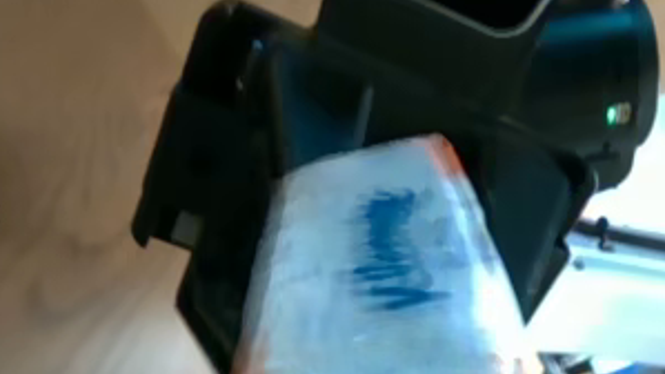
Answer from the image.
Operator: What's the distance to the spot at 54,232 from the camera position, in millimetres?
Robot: 541 millimetres
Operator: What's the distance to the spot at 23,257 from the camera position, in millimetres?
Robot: 499 millimetres
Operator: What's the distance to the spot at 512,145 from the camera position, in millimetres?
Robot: 156 millimetres
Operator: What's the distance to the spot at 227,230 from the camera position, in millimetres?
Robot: 161 millimetres
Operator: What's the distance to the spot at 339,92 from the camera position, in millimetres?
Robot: 148 millimetres
